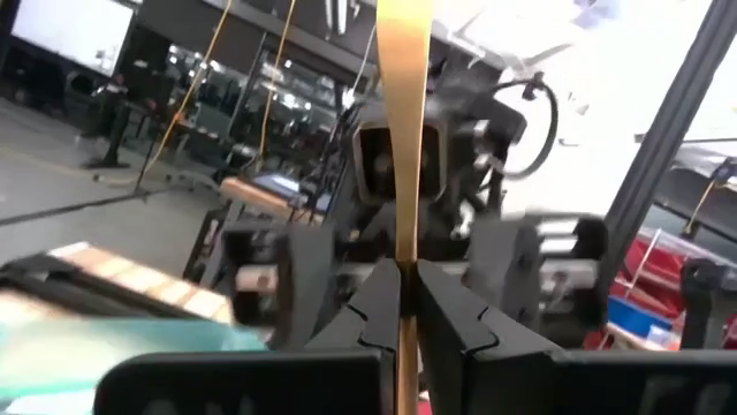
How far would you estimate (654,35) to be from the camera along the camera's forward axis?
8.964 feet

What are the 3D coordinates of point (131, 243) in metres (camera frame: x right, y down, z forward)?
(-1.644, 0.224, 2.527)

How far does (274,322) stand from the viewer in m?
0.191

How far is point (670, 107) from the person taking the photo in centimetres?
48.5

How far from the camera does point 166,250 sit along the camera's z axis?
265.4 cm

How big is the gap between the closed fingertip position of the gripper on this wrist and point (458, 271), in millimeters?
73

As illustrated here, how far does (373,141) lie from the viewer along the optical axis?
0.174 meters

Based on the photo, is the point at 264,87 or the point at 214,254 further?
the point at 264,87

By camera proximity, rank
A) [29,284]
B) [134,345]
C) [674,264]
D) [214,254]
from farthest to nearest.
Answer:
1. [674,264]
2. [214,254]
3. [29,284]
4. [134,345]

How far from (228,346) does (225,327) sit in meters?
0.024

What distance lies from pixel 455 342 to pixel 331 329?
0.071 feet

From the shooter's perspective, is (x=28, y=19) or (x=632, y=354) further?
(x=28, y=19)

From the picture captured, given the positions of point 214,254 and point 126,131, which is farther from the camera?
point 126,131

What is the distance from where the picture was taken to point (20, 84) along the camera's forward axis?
4.087m

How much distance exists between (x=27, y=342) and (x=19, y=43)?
5417 mm

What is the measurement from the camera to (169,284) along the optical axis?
63.2cm

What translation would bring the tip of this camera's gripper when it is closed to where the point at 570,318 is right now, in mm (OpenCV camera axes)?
(80, 30, 58)

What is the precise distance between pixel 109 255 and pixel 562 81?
183.88 inches

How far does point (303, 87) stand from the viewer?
14.303ft

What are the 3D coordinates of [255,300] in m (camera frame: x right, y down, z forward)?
(-0.061, 0.046, 0.193)

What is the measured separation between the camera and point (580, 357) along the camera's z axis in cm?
3.5

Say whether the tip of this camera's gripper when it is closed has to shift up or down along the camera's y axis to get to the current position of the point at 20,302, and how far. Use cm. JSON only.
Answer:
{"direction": "down", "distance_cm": 9.1}

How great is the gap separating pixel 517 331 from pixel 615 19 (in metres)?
3.341

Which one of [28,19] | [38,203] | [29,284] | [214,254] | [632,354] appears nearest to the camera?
[632,354]

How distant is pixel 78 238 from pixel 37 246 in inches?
10.48

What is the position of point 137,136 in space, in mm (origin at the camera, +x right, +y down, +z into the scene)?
(-2616, -828, 4119)

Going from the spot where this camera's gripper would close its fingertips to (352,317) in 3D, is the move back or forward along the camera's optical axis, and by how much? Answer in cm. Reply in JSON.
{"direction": "back", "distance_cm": 4.0}
